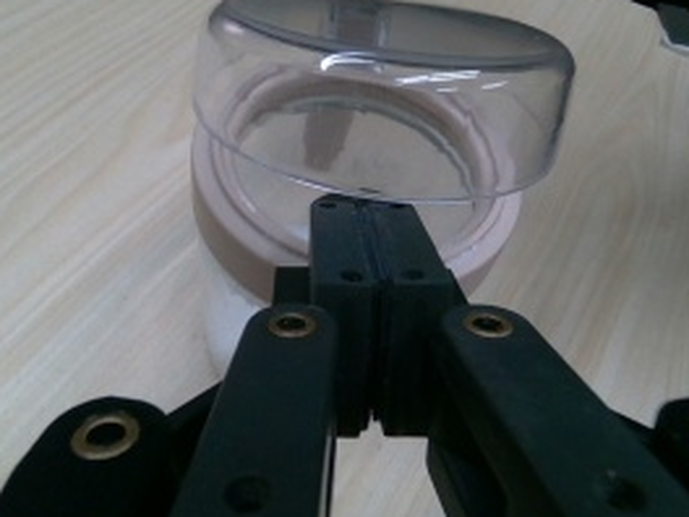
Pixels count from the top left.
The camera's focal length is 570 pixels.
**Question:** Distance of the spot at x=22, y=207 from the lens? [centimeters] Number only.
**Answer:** 22.1

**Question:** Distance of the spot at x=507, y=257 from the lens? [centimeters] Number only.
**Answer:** 24.6

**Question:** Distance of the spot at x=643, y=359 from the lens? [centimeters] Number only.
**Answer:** 22.7

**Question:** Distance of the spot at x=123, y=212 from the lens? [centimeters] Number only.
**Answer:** 22.7

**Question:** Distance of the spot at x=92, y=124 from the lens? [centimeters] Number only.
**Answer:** 25.1

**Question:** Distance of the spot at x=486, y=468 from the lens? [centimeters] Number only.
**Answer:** 7.1

